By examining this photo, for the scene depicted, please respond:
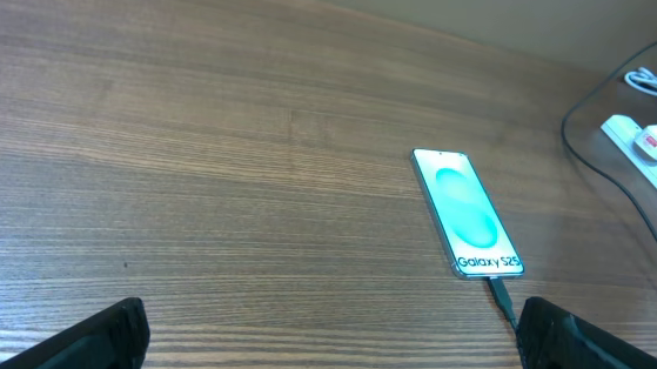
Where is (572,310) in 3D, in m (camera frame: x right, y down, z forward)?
(0.213, 0.110, 0.326)

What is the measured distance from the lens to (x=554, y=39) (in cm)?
68.6

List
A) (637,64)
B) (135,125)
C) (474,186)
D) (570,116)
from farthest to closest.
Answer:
(637,64) > (570,116) > (474,186) > (135,125)

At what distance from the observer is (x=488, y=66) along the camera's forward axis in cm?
60.9

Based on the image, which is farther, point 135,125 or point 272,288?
point 135,125

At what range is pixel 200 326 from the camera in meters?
0.231

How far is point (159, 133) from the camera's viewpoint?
318 mm

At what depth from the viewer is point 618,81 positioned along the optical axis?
2.488 feet

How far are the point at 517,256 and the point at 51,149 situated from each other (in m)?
0.386

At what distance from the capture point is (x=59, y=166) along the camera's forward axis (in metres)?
0.272

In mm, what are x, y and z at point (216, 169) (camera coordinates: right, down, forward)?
(-91, -12, 311)

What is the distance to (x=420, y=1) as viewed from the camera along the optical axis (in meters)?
0.605

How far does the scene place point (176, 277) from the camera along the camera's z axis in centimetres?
24.5

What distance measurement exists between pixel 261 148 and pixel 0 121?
0.192 m

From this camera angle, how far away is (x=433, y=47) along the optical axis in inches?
23.33

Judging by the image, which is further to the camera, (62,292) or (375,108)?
(375,108)

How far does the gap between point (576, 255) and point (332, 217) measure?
10.09 inches

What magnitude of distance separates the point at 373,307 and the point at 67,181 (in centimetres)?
23.2

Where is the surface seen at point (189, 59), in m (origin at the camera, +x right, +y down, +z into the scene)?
(-0.143, -0.129, 0.394)

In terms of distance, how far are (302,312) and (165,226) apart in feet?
0.368

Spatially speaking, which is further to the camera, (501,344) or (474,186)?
(474,186)

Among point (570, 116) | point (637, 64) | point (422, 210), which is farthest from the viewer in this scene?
point (637, 64)

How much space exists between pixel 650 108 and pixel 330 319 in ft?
2.640
